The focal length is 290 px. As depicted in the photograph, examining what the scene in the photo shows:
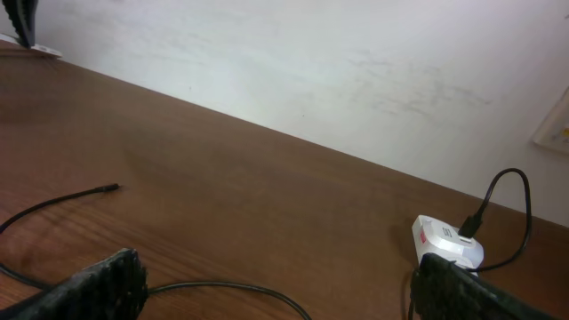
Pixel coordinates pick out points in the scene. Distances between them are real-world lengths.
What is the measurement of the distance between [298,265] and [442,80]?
1.418ft

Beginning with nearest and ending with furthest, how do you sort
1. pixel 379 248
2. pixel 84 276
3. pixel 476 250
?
1. pixel 84 276
2. pixel 476 250
3. pixel 379 248

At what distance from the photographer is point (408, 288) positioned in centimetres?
33.4

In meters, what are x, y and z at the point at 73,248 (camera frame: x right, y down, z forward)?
(-0.202, 0.086, 0.276)

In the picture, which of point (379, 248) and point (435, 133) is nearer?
point (379, 248)

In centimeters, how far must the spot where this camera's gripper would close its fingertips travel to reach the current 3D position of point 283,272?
23.5

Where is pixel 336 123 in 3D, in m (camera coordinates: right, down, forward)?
(0.115, -0.076, 0.608)

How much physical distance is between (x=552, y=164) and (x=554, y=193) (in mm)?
63

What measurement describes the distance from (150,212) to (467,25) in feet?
1.873

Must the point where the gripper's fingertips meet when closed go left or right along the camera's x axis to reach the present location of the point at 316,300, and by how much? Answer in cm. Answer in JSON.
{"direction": "right", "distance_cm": 3.5}

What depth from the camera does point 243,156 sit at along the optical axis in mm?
512

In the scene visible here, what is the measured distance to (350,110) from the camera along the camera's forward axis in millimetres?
590

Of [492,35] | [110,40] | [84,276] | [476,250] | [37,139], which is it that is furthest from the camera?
[110,40]

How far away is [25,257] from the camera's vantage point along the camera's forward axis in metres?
0.257

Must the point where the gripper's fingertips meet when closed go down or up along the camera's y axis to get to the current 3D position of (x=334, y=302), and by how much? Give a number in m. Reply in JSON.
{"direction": "down", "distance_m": 0.112}

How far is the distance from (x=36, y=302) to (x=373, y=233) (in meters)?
0.401

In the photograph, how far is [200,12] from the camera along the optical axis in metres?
0.583

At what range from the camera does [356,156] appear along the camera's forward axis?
2.055 ft

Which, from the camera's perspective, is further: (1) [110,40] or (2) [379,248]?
(1) [110,40]

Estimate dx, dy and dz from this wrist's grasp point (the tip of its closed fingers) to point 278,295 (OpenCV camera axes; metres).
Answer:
(-0.003, 0.100, 0.189)

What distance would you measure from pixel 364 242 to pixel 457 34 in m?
0.393

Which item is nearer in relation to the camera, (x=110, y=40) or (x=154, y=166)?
(x=154, y=166)

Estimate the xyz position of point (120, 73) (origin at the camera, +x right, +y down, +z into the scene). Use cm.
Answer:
(-38.5, -20.5, 68.3)

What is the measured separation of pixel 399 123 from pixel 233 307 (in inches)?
18.44

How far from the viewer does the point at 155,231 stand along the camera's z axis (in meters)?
0.319

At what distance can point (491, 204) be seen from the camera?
1.913ft

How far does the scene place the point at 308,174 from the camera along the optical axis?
514 mm
